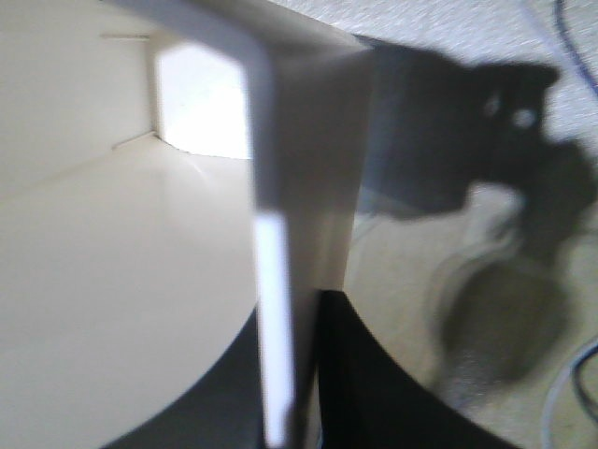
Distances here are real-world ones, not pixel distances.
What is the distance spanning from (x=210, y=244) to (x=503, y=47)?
418 millimetres

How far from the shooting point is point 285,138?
7.6cm

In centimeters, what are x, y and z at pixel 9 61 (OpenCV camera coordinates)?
(-20.8, -10.5, 33.0)

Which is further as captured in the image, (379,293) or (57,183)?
(379,293)

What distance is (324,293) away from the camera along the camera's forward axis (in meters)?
0.116

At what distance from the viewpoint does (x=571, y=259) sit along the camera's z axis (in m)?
0.578

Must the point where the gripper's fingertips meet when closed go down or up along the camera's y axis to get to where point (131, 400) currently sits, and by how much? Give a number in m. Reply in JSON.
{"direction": "down", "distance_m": 0.059}

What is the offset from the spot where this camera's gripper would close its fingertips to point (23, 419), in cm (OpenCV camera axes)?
(-11.8, 5.9, 7.6)

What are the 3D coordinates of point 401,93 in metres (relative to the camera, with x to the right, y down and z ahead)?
(0.124, -0.146, 0.583)

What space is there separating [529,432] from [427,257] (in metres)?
0.269

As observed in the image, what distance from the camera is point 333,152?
0.419 feet

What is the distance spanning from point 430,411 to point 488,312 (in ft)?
1.994

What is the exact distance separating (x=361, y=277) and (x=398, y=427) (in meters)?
0.598

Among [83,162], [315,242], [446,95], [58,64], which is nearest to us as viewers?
[315,242]

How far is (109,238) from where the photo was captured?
1.156 feet

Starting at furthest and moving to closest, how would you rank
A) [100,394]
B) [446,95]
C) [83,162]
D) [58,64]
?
1. [446,95]
2. [83,162]
3. [58,64]
4. [100,394]

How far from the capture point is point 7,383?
211 mm

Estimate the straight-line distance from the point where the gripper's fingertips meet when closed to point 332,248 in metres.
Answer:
0.037

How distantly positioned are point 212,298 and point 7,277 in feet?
0.389

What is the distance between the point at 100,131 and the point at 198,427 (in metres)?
0.468

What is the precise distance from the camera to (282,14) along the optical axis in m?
0.120

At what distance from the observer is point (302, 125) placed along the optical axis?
0.290 feet

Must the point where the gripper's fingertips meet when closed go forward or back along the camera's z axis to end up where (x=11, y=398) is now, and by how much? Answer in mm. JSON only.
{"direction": "forward", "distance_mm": 83}

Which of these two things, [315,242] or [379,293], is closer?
[315,242]

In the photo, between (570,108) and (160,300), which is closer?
(160,300)

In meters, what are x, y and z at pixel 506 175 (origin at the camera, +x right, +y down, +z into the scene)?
(0.254, -0.042, 0.581)

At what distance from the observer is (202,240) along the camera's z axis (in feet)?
1.217
